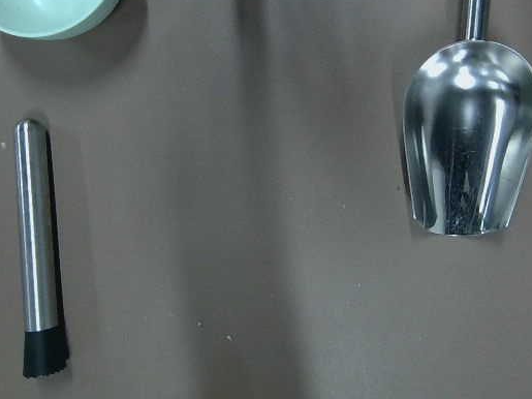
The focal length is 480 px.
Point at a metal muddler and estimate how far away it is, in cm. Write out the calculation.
Location: (45, 342)
Edge pixels: (38, 122), (46, 375)
Size in the image = √((46 − 38)² + (375 − 122)²) = 253 px
Actual size ≈ 20.3 cm
Depth = focal length × actual size ÷ size in the image = 480 × 20.3 ÷ 253 = 38.5 cm
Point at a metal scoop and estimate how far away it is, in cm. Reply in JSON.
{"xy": [472, 98], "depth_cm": 34.7}
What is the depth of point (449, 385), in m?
0.37
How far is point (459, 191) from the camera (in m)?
0.35
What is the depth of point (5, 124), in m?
0.42
